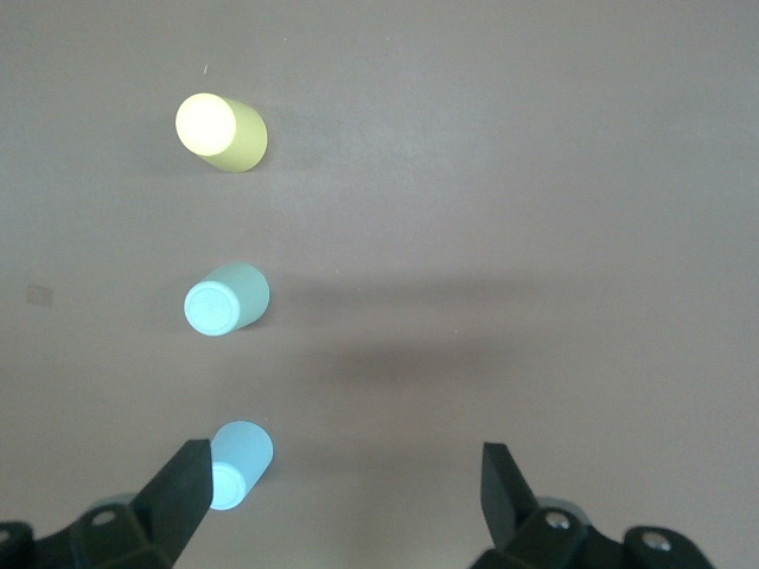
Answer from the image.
the light blue cup at (228,301) left-right relation to gripper	Left.
the light blue cup at (228,301) z distance from camera	45 centimeters.
hand-cam up/down offset from the gripper's centerline to the light blue cup at (228,301)	1 centimeter up.
